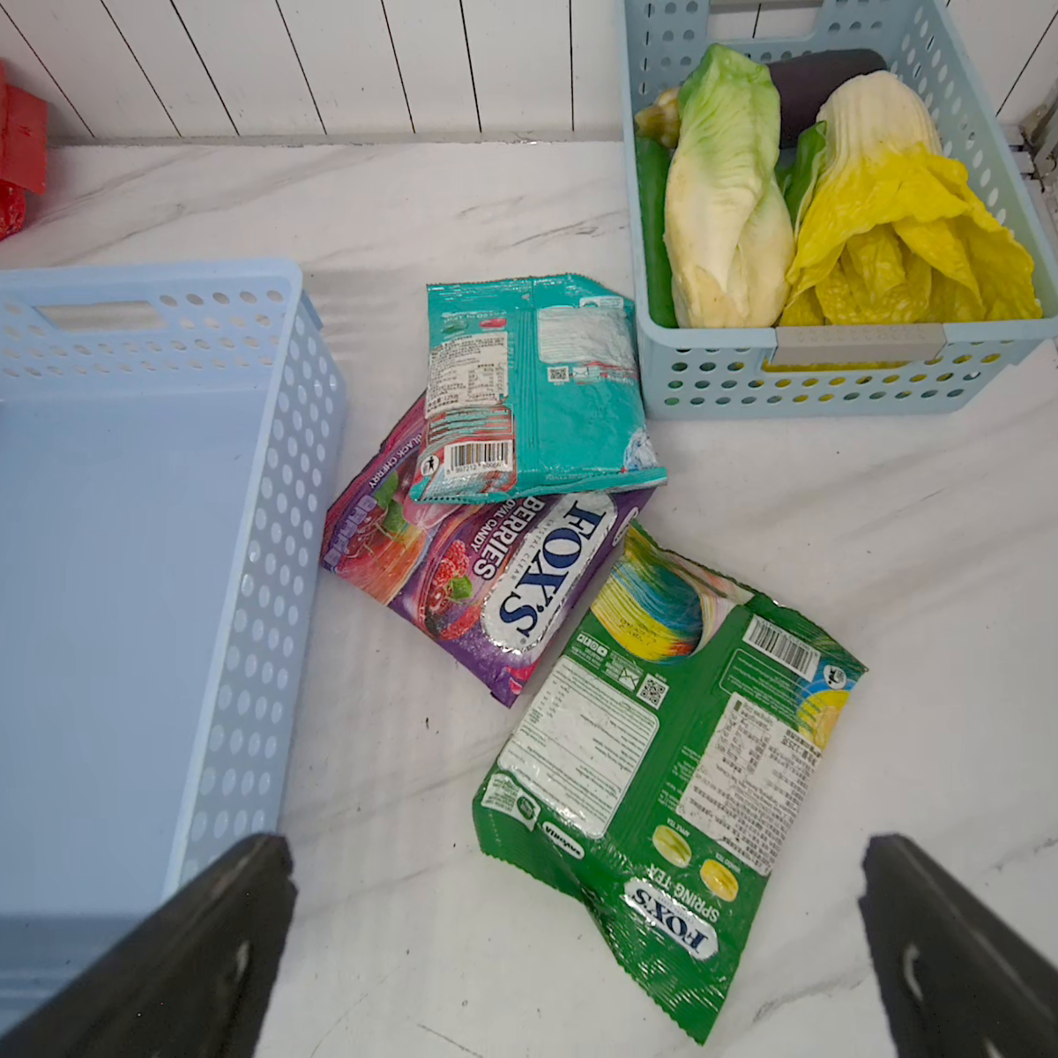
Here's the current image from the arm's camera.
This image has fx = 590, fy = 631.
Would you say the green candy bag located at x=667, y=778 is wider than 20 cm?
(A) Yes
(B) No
B

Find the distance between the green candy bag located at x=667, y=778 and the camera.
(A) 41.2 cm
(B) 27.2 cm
B

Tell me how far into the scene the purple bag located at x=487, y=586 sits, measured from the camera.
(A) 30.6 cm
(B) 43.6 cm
A

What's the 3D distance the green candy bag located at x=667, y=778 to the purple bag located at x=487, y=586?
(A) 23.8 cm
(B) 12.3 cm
B

